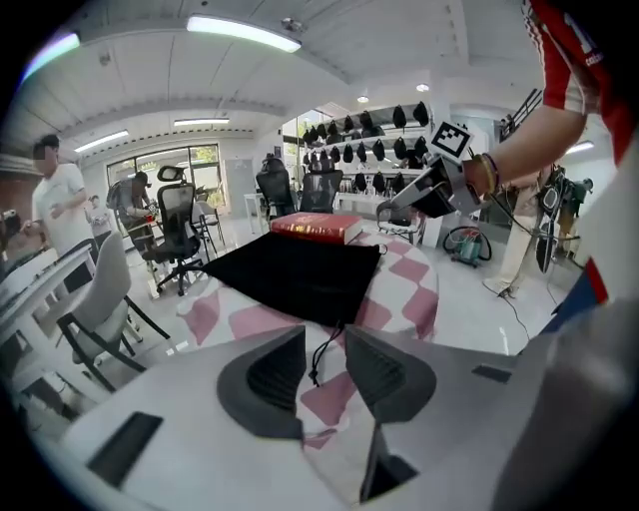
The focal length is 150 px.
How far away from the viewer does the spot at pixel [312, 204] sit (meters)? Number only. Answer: 1.6
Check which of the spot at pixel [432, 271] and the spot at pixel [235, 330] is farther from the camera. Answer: spot at pixel [432, 271]
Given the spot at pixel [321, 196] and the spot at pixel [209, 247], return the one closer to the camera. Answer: spot at pixel [321, 196]
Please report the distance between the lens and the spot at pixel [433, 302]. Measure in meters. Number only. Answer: 0.2
